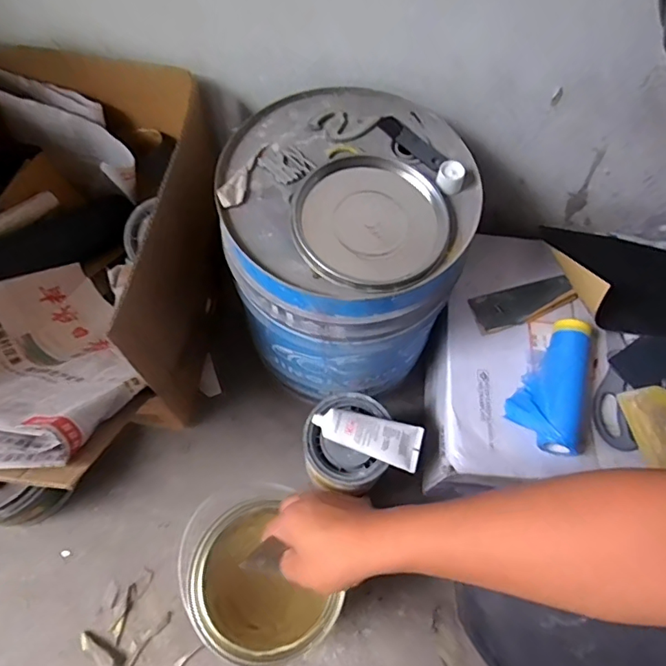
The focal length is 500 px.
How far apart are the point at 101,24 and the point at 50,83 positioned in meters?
0.10

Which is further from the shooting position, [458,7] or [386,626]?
[386,626]

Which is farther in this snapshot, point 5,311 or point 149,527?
point 149,527

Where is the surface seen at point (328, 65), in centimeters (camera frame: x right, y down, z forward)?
(-0.5, -30.0, 55.9)

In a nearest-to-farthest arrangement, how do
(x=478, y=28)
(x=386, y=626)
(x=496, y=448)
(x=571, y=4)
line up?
1. (x=571, y=4)
2. (x=478, y=28)
3. (x=496, y=448)
4. (x=386, y=626)

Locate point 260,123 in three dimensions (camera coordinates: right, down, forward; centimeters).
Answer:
(-7.6, -22.2, 53.1)

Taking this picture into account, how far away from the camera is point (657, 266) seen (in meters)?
0.68

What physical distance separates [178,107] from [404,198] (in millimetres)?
316

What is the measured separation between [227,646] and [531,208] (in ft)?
2.09

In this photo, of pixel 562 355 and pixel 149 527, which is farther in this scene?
pixel 149 527

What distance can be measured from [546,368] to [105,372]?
0.52 meters

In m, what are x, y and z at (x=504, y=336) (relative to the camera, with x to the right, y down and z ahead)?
(0.222, 0.005, 0.639)

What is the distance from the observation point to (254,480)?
71.7cm

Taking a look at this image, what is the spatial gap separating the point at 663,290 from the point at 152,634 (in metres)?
0.82

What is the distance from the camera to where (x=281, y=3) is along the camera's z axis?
52.4 centimetres

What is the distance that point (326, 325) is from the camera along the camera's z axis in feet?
1.60

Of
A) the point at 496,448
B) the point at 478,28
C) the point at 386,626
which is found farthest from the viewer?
the point at 386,626

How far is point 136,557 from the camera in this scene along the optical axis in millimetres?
674

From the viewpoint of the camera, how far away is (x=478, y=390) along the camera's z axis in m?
0.60

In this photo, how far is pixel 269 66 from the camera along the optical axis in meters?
0.57

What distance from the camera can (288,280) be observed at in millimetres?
453

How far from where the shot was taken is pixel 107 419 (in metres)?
0.52

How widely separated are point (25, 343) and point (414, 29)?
573 mm
